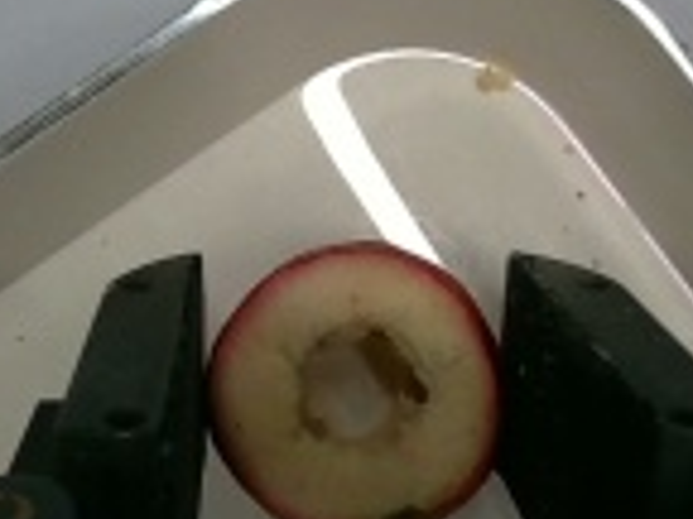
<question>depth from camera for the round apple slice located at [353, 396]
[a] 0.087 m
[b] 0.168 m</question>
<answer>[a] 0.087 m</answer>
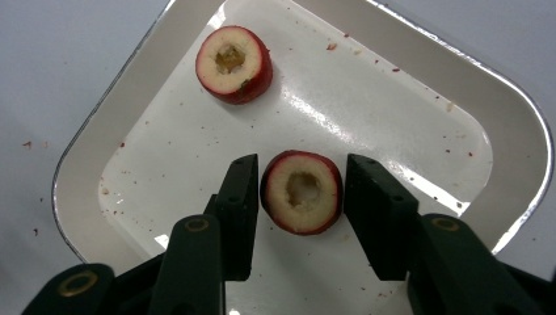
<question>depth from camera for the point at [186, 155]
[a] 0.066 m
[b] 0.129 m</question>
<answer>[b] 0.129 m</answer>
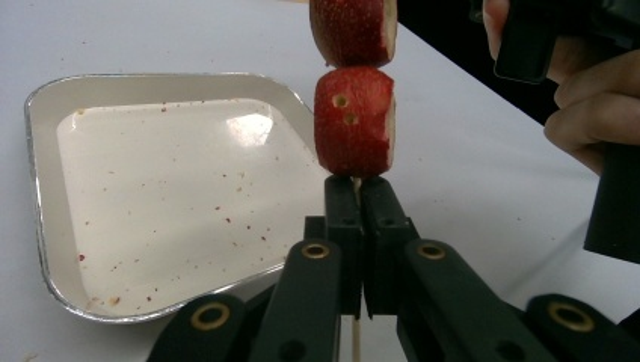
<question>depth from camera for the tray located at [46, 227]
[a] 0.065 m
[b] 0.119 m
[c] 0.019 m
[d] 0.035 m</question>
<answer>[b] 0.119 m</answer>
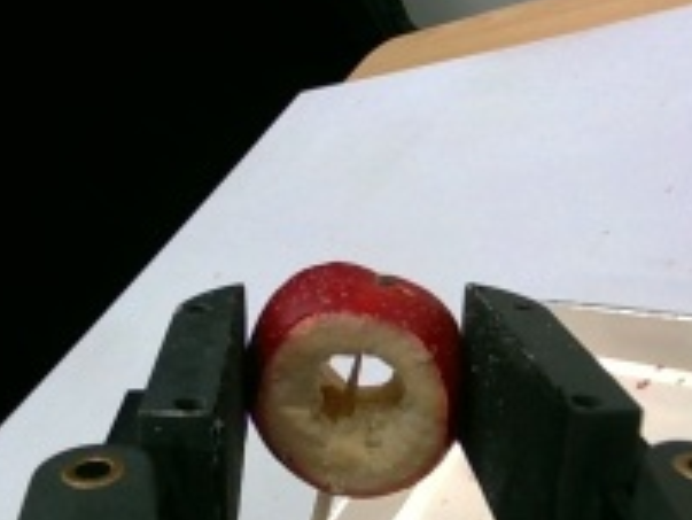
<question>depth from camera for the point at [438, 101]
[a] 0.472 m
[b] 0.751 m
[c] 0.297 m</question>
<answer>[a] 0.472 m</answer>
